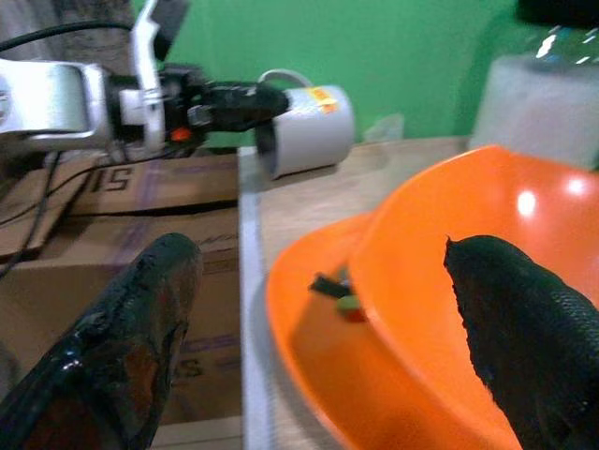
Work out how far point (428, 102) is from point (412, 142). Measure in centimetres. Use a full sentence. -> Point (428, 102) and point (412, 142) sit about 4.3 cm from each other.
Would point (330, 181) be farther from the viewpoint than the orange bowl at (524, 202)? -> yes
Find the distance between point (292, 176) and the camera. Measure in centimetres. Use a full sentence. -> Measured from the camera, point (292, 176) is 37.1 cm away.
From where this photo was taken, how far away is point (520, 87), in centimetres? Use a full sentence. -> Measured from the camera, point (520, 87) is 30.7 cm away.
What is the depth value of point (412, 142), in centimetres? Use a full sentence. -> Point (412, 142) has a depth from the camera of 41.2 cm.
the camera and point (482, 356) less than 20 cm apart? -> yes
